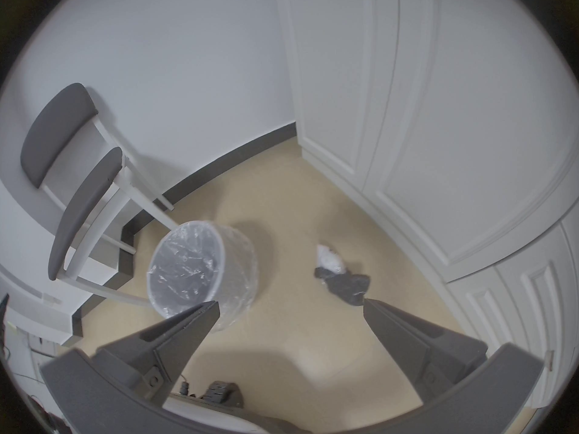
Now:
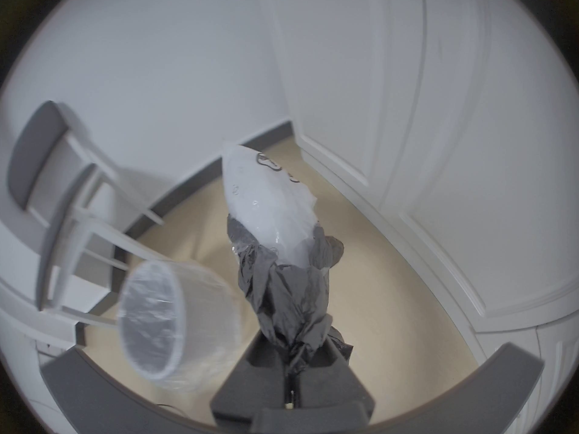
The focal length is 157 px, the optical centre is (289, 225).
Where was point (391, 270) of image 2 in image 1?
[374, 239]
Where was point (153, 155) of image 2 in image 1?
[173, 146]
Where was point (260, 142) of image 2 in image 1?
[266, 141]
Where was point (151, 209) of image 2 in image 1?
[165, 196]
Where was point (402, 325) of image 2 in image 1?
[386, 280]
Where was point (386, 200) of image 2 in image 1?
[367, 183]
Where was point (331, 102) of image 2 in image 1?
[328, 114]
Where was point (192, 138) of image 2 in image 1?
[209, 134]
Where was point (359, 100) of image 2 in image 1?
[348, 114]
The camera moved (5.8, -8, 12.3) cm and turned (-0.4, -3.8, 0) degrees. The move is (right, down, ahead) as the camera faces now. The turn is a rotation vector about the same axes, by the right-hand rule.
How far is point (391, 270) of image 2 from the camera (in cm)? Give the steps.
Match in image 1: (374, 239)
Lens distortion: too large to triangulate
Depth by eye ≈ 37.8 cm
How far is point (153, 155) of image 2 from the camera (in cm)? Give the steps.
Match in image 1: (173, 146)
Lens distortion: too large to triangulate
Depth by eye ≈ 47.6 cm
